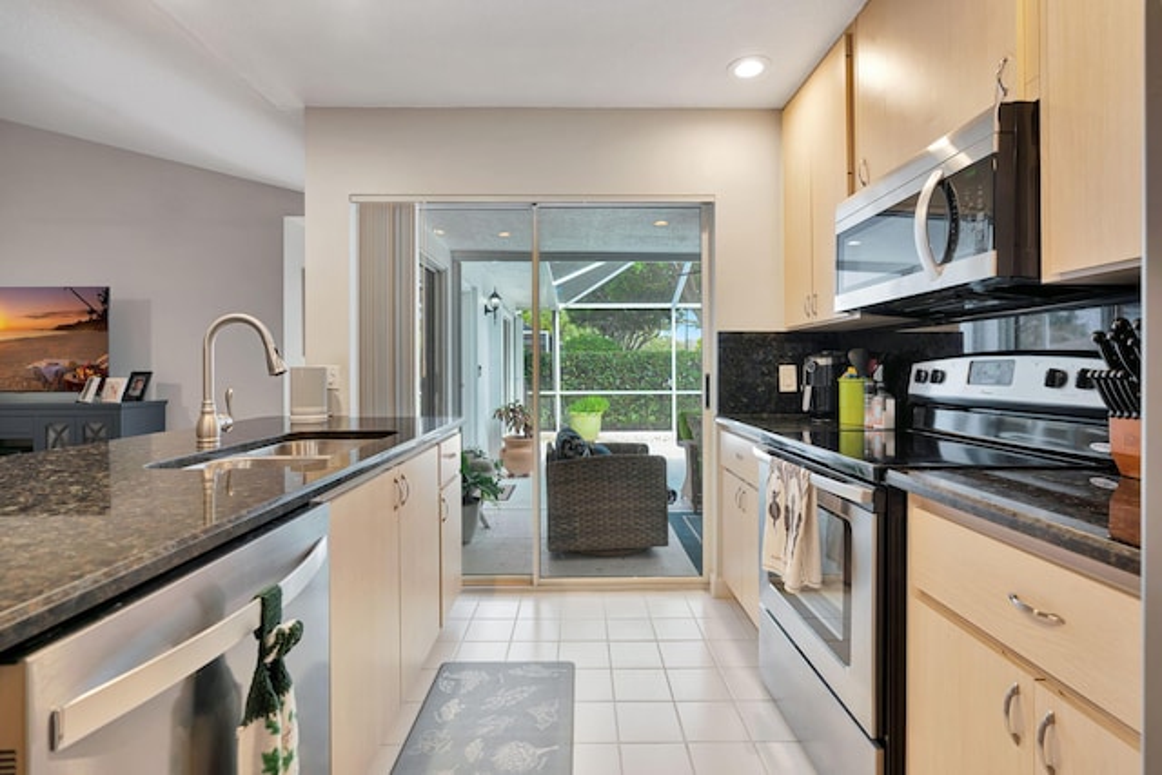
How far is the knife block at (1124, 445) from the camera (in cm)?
120.6
